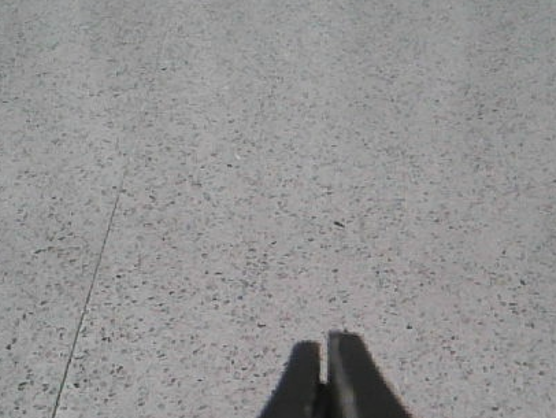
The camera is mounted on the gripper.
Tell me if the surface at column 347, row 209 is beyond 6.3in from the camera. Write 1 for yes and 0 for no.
1
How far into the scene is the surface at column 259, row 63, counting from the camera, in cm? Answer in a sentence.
From the lens, the surface at column 259, row 63 is about 48.5cm away.
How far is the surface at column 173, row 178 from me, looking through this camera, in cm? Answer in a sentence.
The distance between the lens and the surface at column 173, row 178 is 39.5cm.
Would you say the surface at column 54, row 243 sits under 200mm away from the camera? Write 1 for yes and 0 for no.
0
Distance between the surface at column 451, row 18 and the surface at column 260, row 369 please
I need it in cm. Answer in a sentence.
The 3D distance between the surface at column 451, row 18 and the surface at column 260, row 369 comes to 35.3cm.
